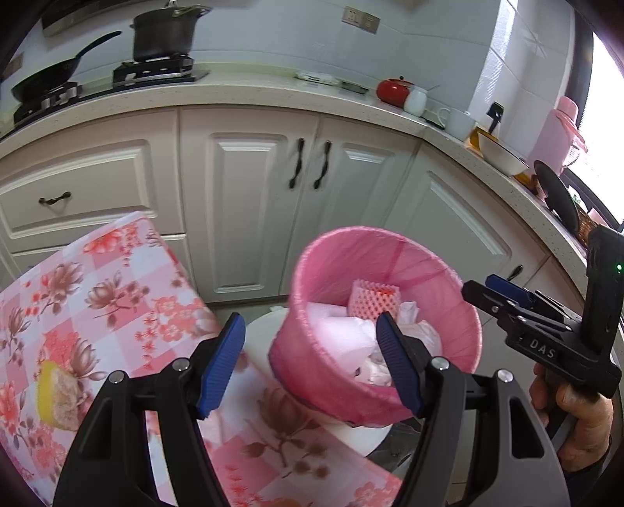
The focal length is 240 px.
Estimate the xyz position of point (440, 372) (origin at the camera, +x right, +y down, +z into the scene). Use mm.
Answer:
(46, 41, 68)

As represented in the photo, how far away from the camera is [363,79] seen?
2.885ft

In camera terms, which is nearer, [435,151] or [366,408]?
[366,408]

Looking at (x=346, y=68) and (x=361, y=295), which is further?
(x=346, y=68)

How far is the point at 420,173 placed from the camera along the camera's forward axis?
586 mm

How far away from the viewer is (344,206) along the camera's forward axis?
2.207 ft

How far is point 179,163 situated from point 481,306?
551 millimetres

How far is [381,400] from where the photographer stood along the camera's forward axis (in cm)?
15.7

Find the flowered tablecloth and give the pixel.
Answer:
(98,296)

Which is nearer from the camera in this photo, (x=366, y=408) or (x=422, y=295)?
(x=366, y=408)

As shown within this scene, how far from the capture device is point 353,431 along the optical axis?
0.978 feet

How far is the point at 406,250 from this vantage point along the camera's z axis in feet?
1.082

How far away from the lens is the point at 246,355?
234 millimetres

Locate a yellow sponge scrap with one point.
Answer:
(55, 393)

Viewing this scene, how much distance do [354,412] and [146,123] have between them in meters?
0.560

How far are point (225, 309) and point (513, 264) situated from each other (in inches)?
35.93

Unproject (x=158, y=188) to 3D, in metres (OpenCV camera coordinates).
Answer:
(-0.342, -0.153, 0.449)

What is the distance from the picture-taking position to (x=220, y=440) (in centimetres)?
16.0

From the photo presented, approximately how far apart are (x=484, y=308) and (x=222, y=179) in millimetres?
526
